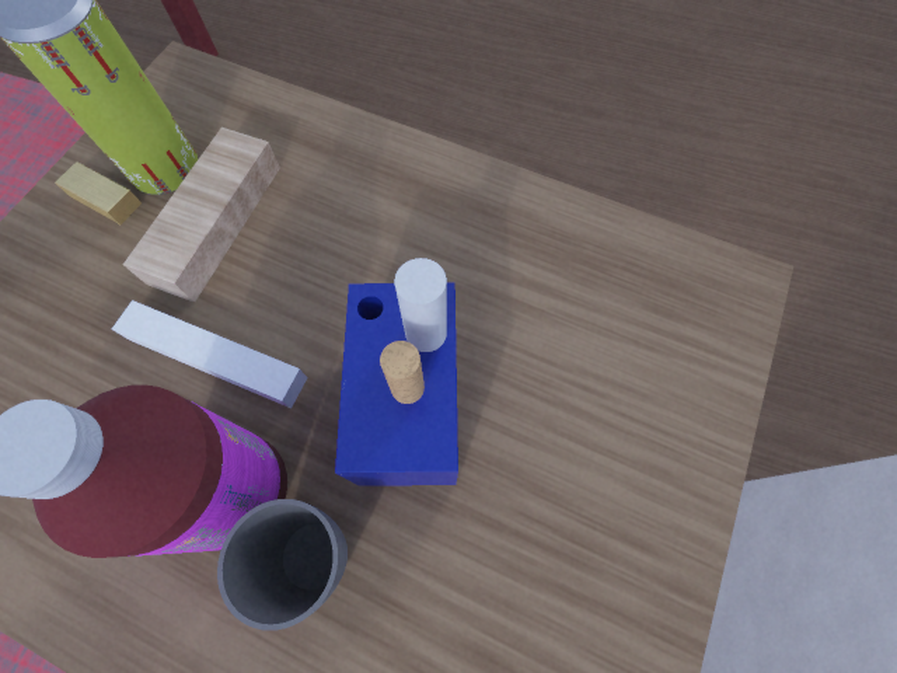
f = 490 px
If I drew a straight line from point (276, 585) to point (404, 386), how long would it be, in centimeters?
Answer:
14.1
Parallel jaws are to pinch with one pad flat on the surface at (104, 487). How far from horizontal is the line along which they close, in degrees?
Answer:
34
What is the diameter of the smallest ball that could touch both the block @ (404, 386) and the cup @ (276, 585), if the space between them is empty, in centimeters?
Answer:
1.8
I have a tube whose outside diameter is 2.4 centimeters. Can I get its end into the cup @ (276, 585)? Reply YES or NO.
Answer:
YES
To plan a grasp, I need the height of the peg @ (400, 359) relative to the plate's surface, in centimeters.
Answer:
4.4
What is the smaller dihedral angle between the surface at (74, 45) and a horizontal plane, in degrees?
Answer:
90
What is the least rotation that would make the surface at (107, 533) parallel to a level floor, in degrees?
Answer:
56
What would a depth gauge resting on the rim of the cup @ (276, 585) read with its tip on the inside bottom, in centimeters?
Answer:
6.4
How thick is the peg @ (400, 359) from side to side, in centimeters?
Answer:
1.7
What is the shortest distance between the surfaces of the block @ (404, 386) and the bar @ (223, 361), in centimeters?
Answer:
3.8
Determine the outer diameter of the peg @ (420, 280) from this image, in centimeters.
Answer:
2.2
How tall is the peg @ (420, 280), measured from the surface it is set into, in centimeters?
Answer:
5.8
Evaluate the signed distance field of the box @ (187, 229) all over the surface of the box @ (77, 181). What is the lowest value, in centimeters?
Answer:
4.3
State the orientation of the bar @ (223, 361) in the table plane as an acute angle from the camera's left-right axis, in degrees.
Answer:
22
